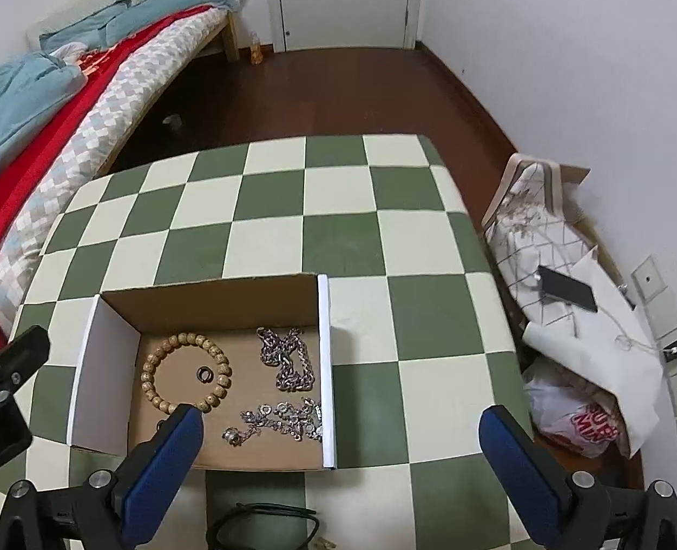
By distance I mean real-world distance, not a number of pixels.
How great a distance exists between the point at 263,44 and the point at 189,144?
1.155 meters

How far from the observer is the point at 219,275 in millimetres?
305

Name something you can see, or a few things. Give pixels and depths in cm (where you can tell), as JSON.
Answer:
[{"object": "open cardboard box", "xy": [213, 291], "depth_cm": 22.4}, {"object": "silver charm bracelet", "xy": [283, 418]}, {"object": "phone", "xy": [567, 289], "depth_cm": 56.9}, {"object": "black watch", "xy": [262, 537], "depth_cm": 17.8}, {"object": "heavy silver chain", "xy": [289, 359]}, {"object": "small gold earring", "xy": [325, 545], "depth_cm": 17.4}]

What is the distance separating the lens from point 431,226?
13.20 inches

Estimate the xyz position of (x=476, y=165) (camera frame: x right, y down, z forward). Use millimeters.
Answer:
(512, -421, 1133)

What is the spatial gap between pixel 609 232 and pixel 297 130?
114.6 centimetres

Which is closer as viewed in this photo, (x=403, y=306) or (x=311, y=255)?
(x=403, y=306)

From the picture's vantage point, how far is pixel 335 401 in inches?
9.38

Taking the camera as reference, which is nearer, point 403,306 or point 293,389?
point 293,389

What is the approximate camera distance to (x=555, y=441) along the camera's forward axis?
54.0 cm

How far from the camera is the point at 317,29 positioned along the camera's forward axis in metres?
1.773

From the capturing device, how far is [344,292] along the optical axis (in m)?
0.291

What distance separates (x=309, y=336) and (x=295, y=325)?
15 millimetres

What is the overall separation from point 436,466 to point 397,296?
5.78 inches

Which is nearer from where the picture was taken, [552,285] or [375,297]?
[375,297]

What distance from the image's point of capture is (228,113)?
138.1 cm

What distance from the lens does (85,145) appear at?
0.501m

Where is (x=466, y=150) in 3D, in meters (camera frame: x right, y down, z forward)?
(0.497, -0.501, 1.186)
